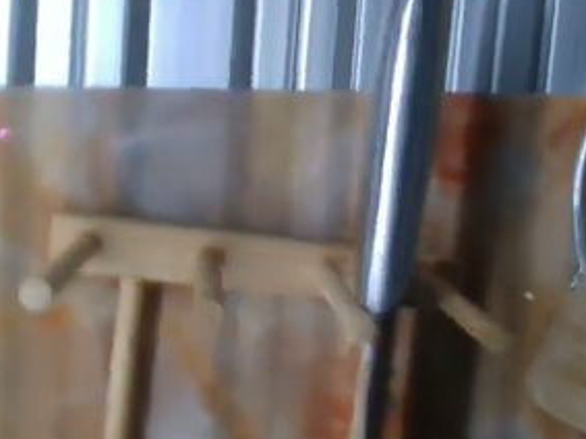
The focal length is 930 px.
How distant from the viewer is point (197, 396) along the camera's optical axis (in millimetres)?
380

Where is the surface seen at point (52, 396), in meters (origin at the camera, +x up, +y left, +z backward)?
(-0.068, 0.092, -0.375)

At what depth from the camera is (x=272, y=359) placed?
1.246 ft

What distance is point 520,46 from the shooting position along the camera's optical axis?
37.3 centimetres

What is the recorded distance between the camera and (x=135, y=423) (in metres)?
0.379

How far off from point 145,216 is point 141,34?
0.069 metres

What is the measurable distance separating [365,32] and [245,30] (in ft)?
0.154

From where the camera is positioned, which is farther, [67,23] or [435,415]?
[435,415]

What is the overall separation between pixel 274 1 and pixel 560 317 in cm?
17.2

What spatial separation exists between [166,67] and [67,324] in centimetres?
10.6

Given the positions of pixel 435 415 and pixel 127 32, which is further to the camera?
pixel 435 415

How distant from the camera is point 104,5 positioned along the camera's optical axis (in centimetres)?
36.0

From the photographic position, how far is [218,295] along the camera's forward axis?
35.1 centimetres

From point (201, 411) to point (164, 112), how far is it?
11.9 centimetres

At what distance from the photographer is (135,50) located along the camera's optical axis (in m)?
0.363

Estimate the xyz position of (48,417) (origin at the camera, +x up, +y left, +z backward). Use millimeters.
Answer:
(-76, 93, -376)

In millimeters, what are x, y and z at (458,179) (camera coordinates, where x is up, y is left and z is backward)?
(16, -67, -376)

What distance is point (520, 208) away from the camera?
0.380 meters

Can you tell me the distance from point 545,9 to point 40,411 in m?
0.255

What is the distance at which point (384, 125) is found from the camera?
27.8 centimetres
